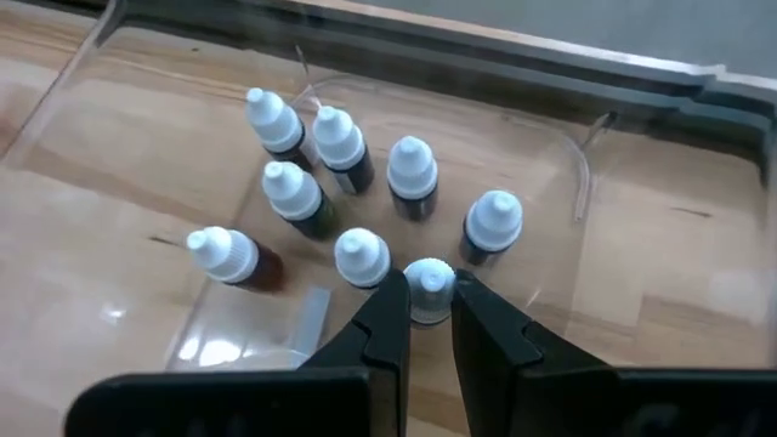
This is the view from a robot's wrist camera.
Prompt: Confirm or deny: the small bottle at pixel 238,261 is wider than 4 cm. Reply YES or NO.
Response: NO

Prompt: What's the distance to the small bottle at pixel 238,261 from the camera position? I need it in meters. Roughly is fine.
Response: 0.13 m, roughly.

